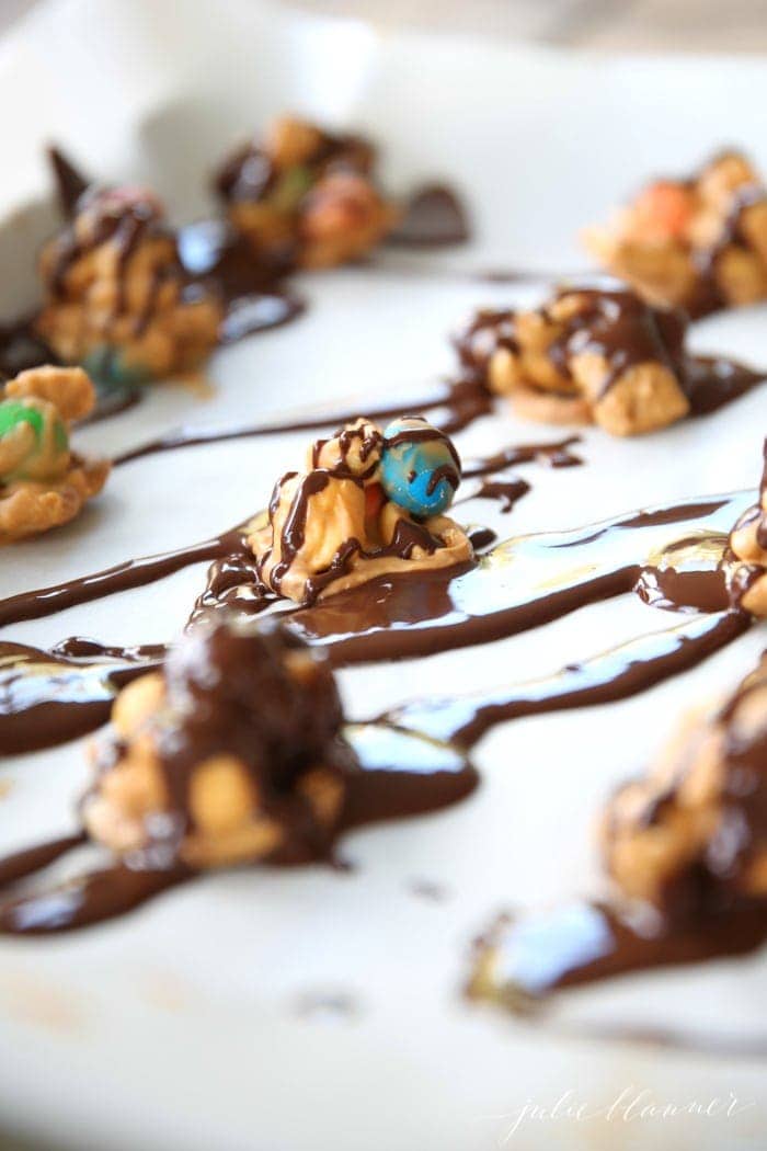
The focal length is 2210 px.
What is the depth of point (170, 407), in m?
0.369
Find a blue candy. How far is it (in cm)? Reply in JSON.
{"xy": [419, 467], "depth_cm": 30.5}
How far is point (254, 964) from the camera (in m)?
0.246
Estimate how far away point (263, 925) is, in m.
0.250
